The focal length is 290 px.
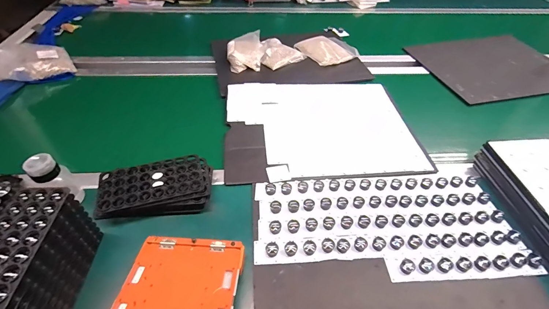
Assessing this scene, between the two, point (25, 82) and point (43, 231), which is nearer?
point (43, 231)

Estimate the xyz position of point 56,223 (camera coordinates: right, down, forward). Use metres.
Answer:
(-0.311, 0.098, 0.415)

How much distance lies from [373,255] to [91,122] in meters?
0.883

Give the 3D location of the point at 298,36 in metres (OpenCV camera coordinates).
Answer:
(0.091, -0.453, 1.122)

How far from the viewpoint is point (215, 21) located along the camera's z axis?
1.340 meters

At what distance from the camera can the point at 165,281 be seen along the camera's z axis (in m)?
0.431

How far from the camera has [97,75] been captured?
2.964 feet

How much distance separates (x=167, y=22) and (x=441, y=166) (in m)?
1.223

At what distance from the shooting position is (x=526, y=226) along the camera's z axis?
55.7 cm

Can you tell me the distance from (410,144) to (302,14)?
3.038 feet

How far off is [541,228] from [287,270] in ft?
1.542

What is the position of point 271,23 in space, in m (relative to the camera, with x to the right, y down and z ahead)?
(-0.013, -0.621, 1.382)

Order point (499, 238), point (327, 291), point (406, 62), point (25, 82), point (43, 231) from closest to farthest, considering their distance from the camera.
1. point (43, 231)
2. point (327, 291)
3. point (499, 238)
4. point (25, 82)
5. point (406, 62)

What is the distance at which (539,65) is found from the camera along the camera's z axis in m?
0.978

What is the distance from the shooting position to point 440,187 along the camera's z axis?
621 millimetres

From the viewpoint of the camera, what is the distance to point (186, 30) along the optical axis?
132.4 centimetres

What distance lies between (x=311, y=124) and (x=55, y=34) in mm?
1034

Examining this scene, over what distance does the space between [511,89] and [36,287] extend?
1.193 m

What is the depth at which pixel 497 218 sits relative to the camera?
1.852 ft

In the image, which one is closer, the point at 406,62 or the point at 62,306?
the point at 62,306

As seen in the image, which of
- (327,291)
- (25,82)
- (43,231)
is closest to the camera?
(43,231)

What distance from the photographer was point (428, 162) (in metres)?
0.679

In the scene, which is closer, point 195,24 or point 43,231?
point 43,231
